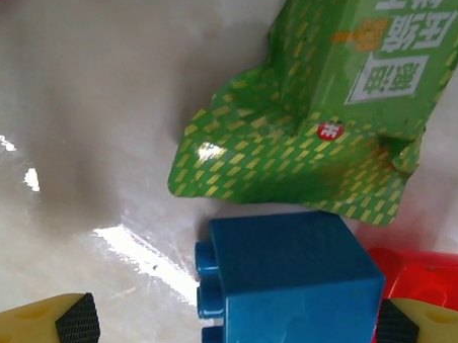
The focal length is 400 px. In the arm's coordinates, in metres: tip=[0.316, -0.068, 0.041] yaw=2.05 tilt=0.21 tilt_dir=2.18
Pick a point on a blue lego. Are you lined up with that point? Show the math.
Blue lego: pixel (287, 293)
Where the gripper would land: (237, 315)
Error right in the picture: about 0.011 m
Error up in the picture: about 0.008 m
Picture right, in the arm's axes = (cos(yaw), sin(yaw)) = (cos(2.05), sin(2.05)) = (-0.461, 0.887)
Picture up, in the arm's axes = (-sin(yaw), cos(yaw)) = (-0.887, -0.461)
Move = error right * picture right + error up * picture up = 0.011 * (-0.461, 0.887) + 0.008 * (-0.887, -0.461) = (-0.012, 0.006) m
Goal = tip + move = (0.316, -0.068) + (-0.012, 0.006) = (0.304, -0.062) m
Length of the move = sqrt((-0.012)^2 + 0.006^2) = 0.013 m
Lined up (within 0.02 m)? 0.013 < 0.02, so yes
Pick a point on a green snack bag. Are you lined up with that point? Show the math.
Green snack bag: pixel (353, 76)
Where the gripper would land: (237, 315)
Error right in the picture: about 0.026 m
Error up in the picture: about 0.054 m
Picture right, in the arm's axes = (cos(yaw), sin(yaw)) = (cos(2.05), sin(2.05)) = (-0.461, 0.887)
Picture up, in the arm's axes = (-sin(yaw), cos(yaw)) = (-0.887, -0.461)
Move = error right * picture right + error up * picture up = 0.026 * (-0.461, 0.887) + 0.054 * (-0.887, -0.461) = (-0.060, -0.002) m
Goal = tip + move = (0.316, -0.068) + (-0.060, -0.002) = (0.256, -0.070) m
Length of the move = sqrt((-0.060)^2 + (-0.002)^2) = 0.060 m
Lined up (within 0.02 m)? 0.060 >= 0.02, so no
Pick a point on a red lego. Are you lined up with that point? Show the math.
Red lego: pixel (434, 288)
Where the gripper would land: (237, 315)
Error right in the picture: about 0.056 m
Error up in the picture: about -0.004 m
Picture right, in the arm's axes = (cos(yaw), sin(yaw)) = (cos(2.05), sin(2.05)) = (-0.461, 0.887)
Picture up, in the arm's axes = (-sin(yaw), cos(yaw)) = (-0.887, -0.461)
Move = error right * picture right + error up * picture up = 0.056 * (-0.461, 0.887) + (-0.004) * (-0.887, -0.461) = (-0.022, 0.052) m
Goal = tip + move = (0.316, -0.068) + (-0.022, 0.052) = (0.294, -0.016) m
Length of the move = sqrt((-0.022)^2 + 0.052^2) = 0.056 m
Lined up (within 0.02 m)? 0.056 >= 0.02, so no
